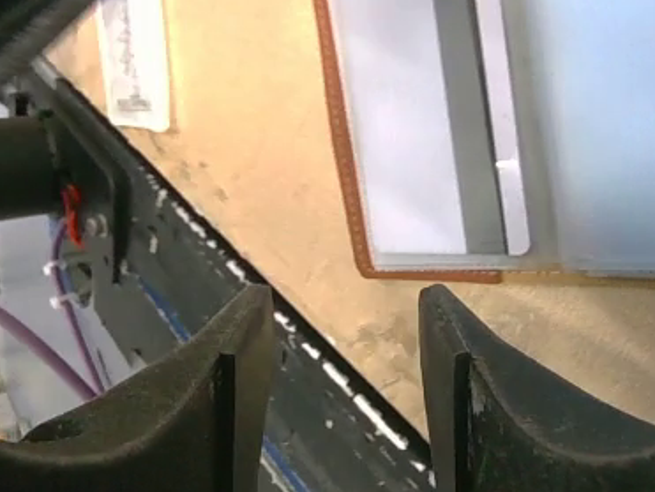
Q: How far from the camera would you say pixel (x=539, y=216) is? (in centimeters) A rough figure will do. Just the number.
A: 15
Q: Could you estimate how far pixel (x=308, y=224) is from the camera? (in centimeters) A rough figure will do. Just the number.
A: 24
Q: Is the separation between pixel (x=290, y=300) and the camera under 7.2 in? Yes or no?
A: No
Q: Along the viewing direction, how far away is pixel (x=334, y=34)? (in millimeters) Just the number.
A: 195
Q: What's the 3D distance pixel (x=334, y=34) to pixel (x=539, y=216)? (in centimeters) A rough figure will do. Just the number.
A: 8
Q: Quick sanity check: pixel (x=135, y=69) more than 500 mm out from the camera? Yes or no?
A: No
